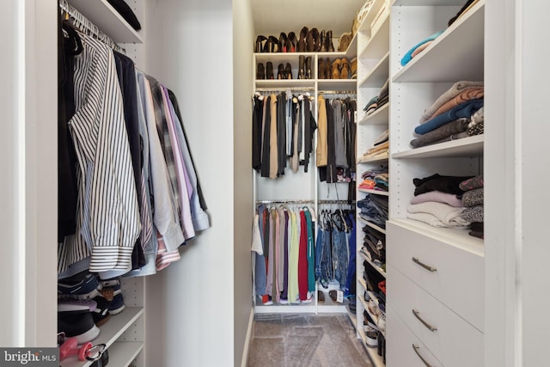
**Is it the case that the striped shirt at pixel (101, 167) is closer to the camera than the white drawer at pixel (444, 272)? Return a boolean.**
true

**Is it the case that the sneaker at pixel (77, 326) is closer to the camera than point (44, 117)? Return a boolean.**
false

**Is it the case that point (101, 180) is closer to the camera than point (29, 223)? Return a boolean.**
false

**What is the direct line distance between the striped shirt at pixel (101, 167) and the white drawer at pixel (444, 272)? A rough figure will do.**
127 centimeters

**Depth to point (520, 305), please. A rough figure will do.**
68 centimeters

